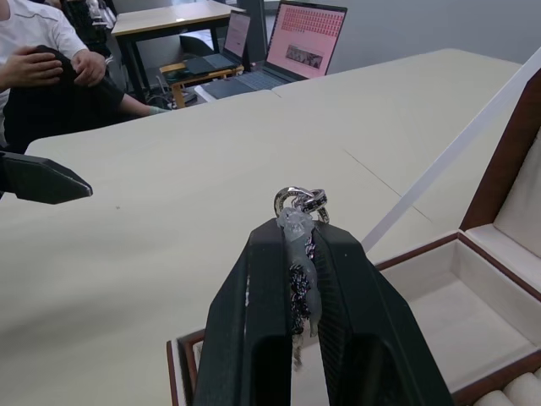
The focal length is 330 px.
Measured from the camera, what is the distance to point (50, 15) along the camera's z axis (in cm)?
92.9

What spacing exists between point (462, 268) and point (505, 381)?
70 mm

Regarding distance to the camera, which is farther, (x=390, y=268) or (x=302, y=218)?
(x=390, y=268)

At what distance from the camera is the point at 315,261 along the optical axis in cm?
8.3

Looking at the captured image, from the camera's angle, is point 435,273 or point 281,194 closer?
point 281,194

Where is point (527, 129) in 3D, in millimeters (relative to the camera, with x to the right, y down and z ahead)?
(123, -34, 156)

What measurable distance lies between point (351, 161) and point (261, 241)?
310mm

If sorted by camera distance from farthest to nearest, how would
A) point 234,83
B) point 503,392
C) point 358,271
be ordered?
1. point 234,83
2. point 503,392
3. point 358,271

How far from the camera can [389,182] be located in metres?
0.330

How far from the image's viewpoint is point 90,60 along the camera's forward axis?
903mm

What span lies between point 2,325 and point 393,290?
11.38 inches

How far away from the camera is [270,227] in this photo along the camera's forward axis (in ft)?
0.303

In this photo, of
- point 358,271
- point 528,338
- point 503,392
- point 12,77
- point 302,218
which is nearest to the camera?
point 358,271

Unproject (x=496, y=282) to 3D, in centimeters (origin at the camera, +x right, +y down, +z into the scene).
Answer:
(11.6, 4.2, 16.7)

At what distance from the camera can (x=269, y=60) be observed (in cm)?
118.8

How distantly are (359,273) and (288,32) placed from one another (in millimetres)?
1153

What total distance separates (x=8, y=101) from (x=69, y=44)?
0.770ft

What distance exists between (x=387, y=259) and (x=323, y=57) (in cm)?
90.6

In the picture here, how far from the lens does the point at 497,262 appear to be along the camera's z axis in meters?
0.165

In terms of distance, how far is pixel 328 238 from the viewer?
8.0 cm

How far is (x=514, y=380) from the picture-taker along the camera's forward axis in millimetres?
123

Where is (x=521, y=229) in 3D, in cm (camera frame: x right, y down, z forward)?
(13.3, 1.5, 17.3)

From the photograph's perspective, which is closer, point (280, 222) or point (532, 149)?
point (280, 222)
